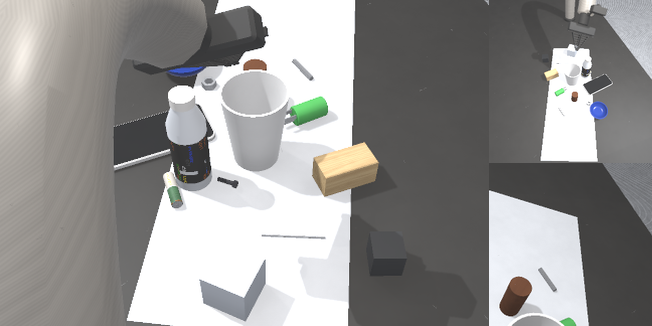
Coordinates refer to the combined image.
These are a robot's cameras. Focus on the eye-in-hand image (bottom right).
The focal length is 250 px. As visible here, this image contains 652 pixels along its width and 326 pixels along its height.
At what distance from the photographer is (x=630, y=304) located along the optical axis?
500 mm

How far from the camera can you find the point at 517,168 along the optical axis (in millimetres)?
646

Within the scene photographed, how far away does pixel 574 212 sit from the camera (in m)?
0.624

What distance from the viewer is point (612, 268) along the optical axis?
0.548m

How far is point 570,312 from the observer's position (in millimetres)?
421

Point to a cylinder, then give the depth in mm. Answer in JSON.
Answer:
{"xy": [515, 296], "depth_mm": 328}

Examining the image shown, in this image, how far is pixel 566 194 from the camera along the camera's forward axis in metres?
0.661

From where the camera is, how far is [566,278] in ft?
1.544

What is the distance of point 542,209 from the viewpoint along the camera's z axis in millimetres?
579

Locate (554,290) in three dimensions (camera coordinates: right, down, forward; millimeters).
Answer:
(-27, 80, 435)
